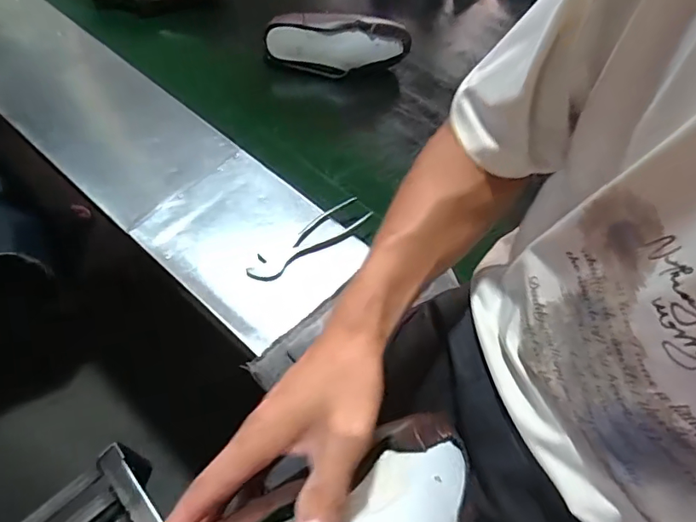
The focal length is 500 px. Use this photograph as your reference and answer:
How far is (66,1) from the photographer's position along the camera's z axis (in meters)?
1.08

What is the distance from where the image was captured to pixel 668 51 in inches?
10.42

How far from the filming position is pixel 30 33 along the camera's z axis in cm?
87.7

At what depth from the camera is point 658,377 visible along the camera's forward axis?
281 mm

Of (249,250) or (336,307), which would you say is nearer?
(336,307)

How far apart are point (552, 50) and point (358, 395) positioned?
0.25 meters

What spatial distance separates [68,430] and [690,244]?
1363mm

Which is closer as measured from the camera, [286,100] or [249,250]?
[249,250]

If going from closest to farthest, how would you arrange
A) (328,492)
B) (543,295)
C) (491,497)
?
(328,492) → (543,295) → (491,497)

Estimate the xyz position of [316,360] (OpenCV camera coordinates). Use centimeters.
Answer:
(-2.1, 6.3, 32.1)

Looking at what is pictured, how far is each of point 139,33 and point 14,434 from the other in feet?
3.20

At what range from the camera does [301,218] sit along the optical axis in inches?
28.59

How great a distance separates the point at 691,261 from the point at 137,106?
2.654ft

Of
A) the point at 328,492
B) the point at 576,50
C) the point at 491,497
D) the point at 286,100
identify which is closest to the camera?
the point at 328,492

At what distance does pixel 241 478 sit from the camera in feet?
0.95

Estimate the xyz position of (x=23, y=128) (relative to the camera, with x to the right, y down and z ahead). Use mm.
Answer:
(-518, -211, 761)

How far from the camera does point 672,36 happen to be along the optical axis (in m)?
0.26

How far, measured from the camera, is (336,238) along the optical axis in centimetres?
71.9

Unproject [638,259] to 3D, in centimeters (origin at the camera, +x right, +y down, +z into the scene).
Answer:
(15.7, -0.1, 28.7)

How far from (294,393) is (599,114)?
0.25 meters

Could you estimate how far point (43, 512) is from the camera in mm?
916

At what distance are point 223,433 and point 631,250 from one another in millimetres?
1262

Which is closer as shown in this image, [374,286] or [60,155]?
[374,286]
